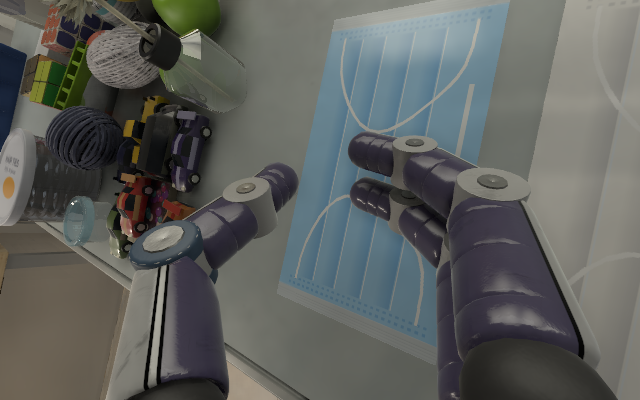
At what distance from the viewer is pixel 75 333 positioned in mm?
1752

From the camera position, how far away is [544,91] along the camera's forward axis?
0.13m

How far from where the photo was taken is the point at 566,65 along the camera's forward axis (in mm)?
123

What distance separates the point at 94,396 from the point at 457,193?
2838mm

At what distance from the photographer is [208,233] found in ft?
0.29

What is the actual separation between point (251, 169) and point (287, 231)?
0.06 meters

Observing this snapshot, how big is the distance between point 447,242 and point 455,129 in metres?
0.08

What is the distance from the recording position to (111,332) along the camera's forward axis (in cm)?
193.6

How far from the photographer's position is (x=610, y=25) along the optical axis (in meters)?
0.12

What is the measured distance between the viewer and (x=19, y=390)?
5.152ft

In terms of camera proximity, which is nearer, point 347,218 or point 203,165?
point 347,218

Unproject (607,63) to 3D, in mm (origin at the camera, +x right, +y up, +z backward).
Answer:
(123, 59, -116)

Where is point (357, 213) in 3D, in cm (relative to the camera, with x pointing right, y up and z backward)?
(2.3, -0.8, -16.4)

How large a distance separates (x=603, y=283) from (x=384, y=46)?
0.527 ft

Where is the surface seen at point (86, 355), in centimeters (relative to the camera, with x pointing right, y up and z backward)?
(-158.4, -105.5, -182.8)

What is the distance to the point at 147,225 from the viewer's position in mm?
263

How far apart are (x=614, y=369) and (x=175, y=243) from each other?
6.59 inches

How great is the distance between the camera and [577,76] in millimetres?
120

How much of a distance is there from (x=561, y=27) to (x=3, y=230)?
6.917 ft

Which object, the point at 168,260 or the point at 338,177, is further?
the point at 338,177

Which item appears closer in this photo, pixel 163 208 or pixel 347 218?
pixel 347 218

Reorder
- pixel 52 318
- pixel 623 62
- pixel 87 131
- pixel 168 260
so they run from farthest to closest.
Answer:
pixel 52 318 > pixel 87 131 > pixel 623 62 > pixel 168 260

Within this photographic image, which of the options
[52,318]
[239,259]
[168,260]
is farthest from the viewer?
[52,318]
